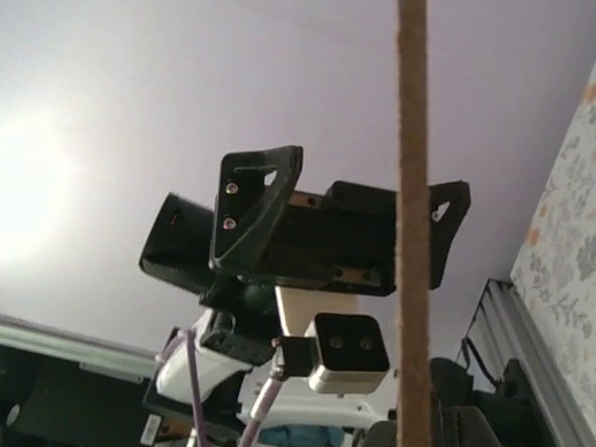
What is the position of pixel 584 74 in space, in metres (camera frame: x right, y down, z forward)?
(0.396, -0.209, 0.749)

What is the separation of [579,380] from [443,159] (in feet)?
1.290

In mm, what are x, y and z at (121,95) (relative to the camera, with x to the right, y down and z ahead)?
(-237, -175, 856)

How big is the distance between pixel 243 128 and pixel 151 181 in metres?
0.162

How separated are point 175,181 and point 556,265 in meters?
0.552

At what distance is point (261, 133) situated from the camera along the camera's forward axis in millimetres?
849

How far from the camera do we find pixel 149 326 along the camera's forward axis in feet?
3.231

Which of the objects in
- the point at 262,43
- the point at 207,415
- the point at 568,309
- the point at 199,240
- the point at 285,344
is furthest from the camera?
the point at 262,43

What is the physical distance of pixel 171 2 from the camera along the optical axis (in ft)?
2.633

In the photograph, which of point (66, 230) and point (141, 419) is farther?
point (141, 419)

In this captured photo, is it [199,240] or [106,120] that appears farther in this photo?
[106,120]

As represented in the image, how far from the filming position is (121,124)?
0.870 meters

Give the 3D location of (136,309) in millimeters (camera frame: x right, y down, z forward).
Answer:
(-252, 138, 977)

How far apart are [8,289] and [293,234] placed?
0.778m

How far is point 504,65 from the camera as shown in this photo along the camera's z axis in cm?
76.3

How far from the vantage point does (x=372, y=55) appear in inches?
31.06

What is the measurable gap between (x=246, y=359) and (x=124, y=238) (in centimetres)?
51.4

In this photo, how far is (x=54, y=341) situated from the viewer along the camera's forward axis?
1.003 meters

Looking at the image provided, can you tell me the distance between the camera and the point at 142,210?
91.4cm

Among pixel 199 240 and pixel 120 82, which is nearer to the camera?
pixel 199 240

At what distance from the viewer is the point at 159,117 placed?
0.860m

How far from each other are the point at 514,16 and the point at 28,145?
702 mm

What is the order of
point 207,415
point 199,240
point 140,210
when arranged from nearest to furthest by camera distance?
point 199,240 < point 207,415 < point 140,210
